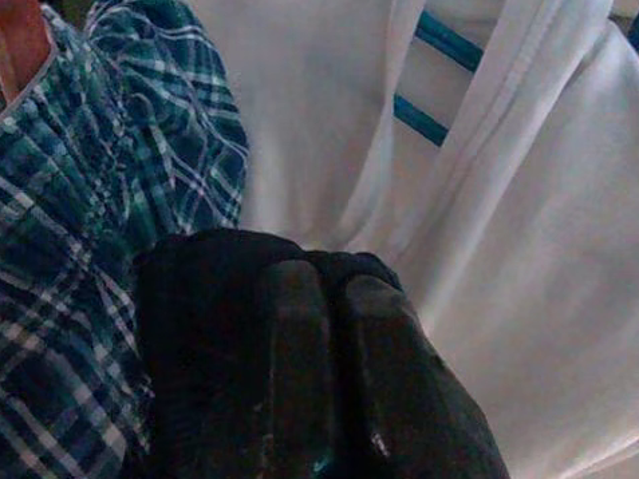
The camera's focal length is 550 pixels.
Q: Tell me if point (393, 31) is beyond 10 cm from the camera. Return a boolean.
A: True
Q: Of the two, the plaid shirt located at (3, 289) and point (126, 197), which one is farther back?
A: Point (126, 197)
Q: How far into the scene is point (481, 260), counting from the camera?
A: 25.3 cm
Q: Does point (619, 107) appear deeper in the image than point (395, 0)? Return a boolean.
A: False
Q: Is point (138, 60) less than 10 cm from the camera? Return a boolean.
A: False
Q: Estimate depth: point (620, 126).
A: 21.3 cm
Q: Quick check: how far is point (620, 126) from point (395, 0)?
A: 10.7 cm
